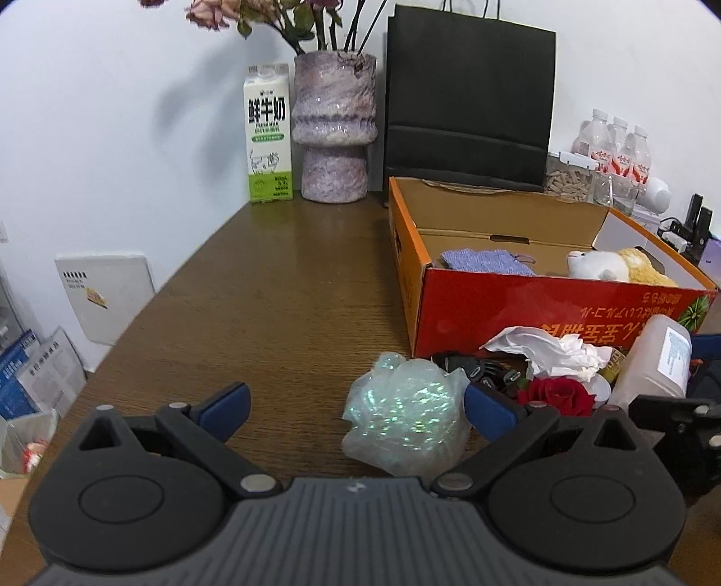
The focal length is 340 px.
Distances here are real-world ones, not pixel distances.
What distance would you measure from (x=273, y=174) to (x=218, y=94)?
232 millimetres

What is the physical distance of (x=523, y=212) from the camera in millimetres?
391

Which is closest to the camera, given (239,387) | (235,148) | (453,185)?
(239,387)

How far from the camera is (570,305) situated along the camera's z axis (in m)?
0.196

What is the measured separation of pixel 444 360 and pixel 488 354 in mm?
40

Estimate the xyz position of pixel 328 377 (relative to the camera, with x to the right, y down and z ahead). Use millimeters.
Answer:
(-19, 50, 217)

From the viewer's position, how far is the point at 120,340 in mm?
236

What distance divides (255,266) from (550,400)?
0.980ft

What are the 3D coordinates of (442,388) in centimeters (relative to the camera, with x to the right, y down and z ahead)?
(3.5, 3.6, 13.3)

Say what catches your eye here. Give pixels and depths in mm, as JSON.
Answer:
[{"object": "black paper bag", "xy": [469, 99], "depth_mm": 415}, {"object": "milk carton", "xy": [267, 135], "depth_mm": 477}, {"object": "brown table", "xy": [271, 316], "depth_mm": 271}, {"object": "crumpled iridescent plastic bag", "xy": [406, 419], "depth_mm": 126}]

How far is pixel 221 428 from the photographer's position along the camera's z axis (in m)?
0.114

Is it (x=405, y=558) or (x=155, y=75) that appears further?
(x=155, y=75)

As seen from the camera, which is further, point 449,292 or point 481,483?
point 449,292

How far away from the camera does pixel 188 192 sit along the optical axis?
0.633 metres

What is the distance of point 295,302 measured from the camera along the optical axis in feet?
0.947

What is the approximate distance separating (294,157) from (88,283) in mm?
770

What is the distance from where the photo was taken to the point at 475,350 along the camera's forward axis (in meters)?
0.219

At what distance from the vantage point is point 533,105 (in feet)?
1.304
